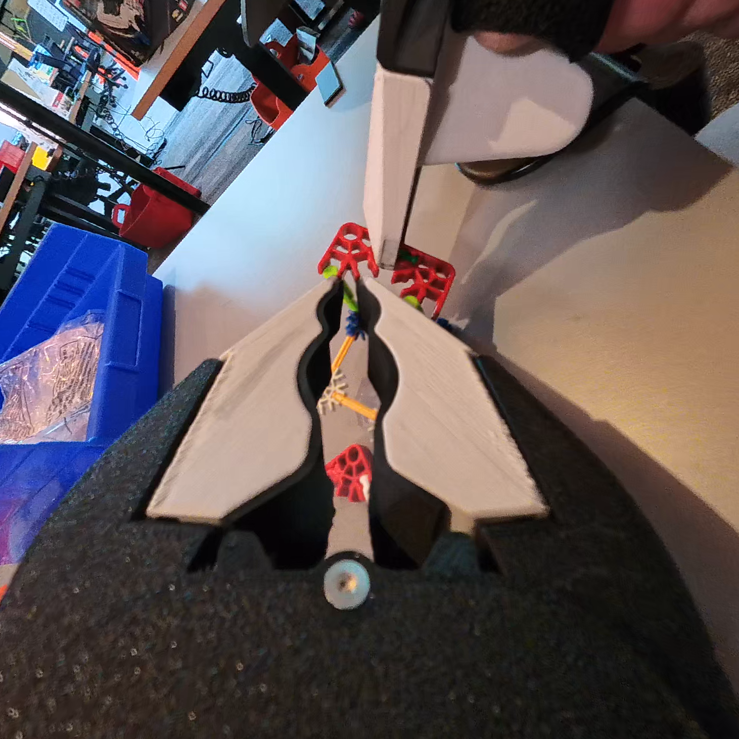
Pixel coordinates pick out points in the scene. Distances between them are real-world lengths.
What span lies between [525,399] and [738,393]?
2.84 inches

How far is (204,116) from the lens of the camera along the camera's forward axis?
281.6 cm

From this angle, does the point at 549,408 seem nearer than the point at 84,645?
No

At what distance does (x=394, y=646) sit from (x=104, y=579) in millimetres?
40

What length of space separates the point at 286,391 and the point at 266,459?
0.017 metres

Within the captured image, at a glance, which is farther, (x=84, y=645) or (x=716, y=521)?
(x=716, y=521)

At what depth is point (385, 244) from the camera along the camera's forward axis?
137mm

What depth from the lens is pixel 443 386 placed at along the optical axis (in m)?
0.089

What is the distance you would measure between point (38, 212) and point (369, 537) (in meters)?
3.197

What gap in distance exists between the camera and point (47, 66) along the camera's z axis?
13.137ft

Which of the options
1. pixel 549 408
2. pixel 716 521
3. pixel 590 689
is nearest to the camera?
pixel 590 689

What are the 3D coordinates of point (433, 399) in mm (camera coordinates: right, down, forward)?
(13, 6, 86)

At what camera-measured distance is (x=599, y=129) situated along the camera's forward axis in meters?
0.154

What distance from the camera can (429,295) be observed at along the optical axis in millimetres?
145

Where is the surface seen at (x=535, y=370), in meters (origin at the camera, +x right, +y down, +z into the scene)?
(0.059, -0.001, 0.150)

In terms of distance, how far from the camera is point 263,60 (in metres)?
1.145

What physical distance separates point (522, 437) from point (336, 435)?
0.133 meters

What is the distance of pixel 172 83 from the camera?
3.936 ft

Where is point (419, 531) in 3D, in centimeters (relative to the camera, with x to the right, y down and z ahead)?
(0.8, 2.7, 7.5)

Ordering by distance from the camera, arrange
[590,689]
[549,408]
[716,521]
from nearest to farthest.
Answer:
[590,689] < [716,521] < [549,408]

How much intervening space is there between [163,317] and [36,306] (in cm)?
14.1

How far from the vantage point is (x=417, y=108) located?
10.2cm

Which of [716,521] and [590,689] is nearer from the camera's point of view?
[590,689]
